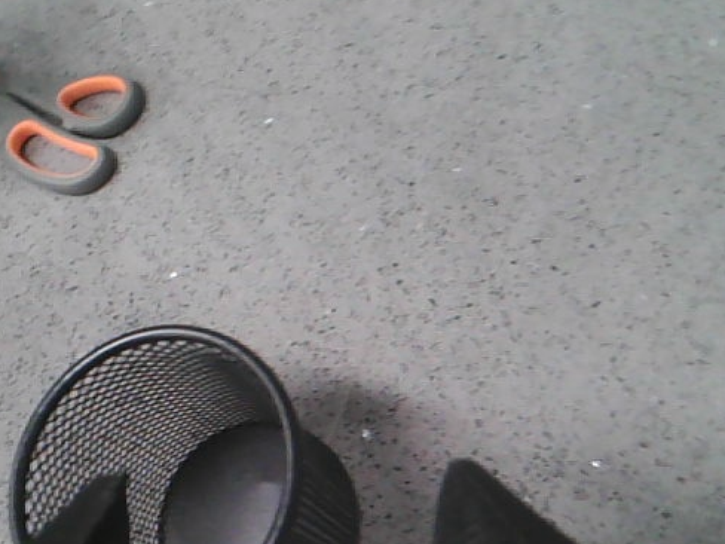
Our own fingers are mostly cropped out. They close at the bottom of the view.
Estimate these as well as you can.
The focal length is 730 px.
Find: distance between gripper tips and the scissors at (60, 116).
36 centimetres
